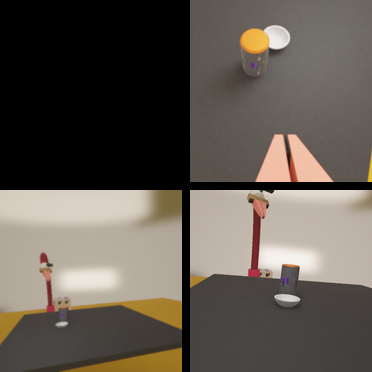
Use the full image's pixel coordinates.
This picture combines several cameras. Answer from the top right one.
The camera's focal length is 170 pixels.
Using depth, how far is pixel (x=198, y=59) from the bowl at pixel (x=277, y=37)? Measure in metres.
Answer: I get 0.245 m.
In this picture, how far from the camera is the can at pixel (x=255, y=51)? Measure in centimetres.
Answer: Roughly 36.9 cm.
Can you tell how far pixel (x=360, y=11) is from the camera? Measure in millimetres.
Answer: Somewhere near 625 mm.
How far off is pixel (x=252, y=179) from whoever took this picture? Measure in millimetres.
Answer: About 385 mm from the camera.
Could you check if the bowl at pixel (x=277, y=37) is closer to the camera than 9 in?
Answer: No.
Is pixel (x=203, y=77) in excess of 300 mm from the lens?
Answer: Yes.
